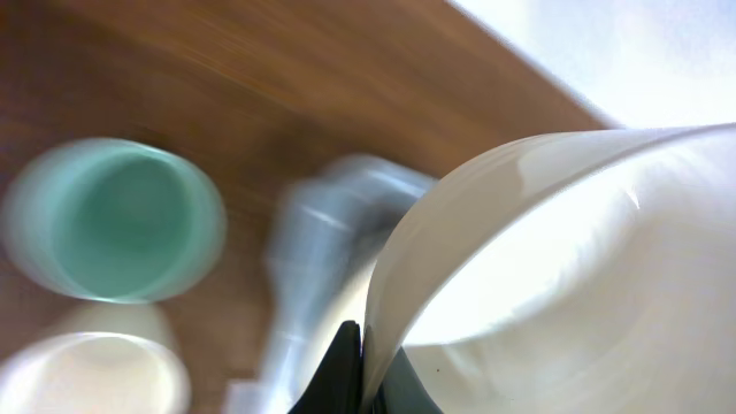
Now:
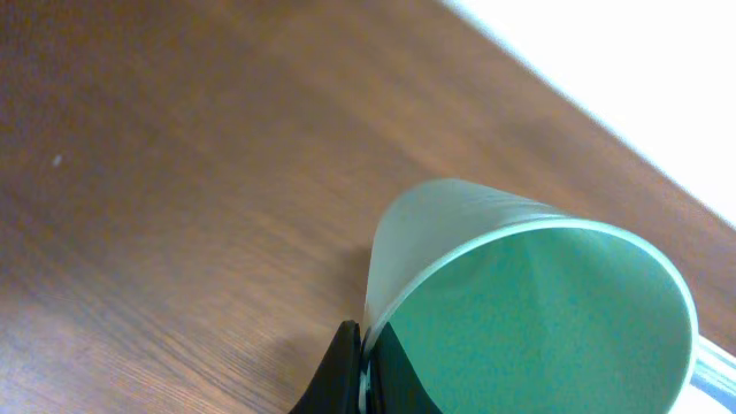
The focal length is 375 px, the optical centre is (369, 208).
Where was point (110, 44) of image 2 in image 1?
out of view
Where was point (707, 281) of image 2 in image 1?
[497, 117]
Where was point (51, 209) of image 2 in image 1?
out of view
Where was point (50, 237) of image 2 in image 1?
out of view
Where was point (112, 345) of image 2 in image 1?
out of view
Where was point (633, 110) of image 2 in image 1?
out of view
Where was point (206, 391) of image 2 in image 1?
out of view
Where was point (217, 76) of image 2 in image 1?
out of view
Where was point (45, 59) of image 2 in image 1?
out of view
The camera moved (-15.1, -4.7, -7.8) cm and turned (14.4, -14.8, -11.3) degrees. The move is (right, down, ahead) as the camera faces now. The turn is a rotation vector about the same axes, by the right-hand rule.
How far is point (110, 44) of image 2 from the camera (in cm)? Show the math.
In image 1: out of view, so can't triangulate
Depth ≈ 30.8 cm
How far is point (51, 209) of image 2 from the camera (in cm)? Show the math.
In image 1: out of view, so can't triangulate
Depth ≈ 29.8 cm
